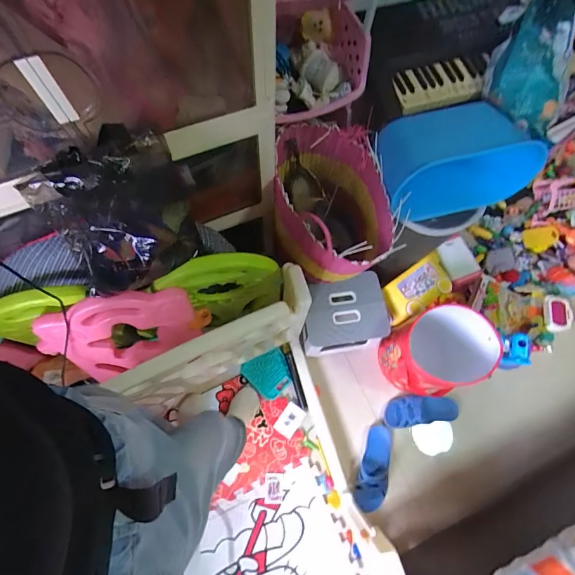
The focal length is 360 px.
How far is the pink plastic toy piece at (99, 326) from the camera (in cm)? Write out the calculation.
Endpoints: (41, 352), (188, 295)
Actual size: about 40.8 cm
Size in the image = sqrt((188 - 41)^2 + (352 - 295)^2) = 158 px
Depth = focal length * actual size / size in the image = 360 * 40.8 / 158 = 93.0 cm
